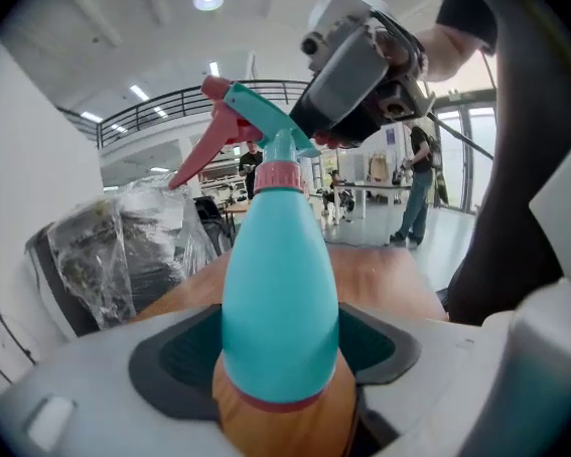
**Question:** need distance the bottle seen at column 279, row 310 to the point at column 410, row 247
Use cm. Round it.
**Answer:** around 232 cm

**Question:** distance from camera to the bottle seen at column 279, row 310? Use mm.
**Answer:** around 60 mm

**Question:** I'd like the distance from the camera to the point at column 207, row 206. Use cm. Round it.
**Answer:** around 134 cm

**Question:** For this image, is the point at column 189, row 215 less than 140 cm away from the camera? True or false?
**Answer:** true

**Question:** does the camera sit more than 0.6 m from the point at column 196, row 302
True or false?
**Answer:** false

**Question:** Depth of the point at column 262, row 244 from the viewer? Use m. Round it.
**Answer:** around 0.07 m

